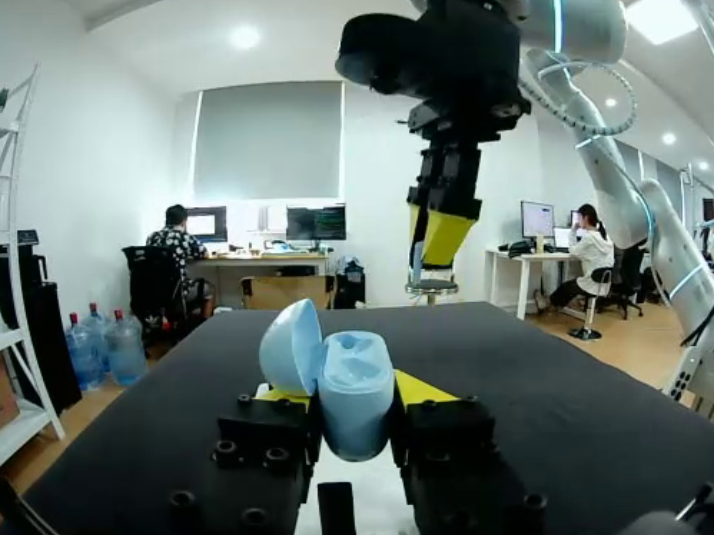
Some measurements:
The case at pixel (354, 395) lies at roughly 0.09 m from the camera.
The distance from the camera to point (338, 128) is 2.76 m.
From where the picture was taken, point (142, 146) is about 2.07 m away.
Point (338, 128) and the case at pixel (354, 395) sit about 3.04 m from each other.
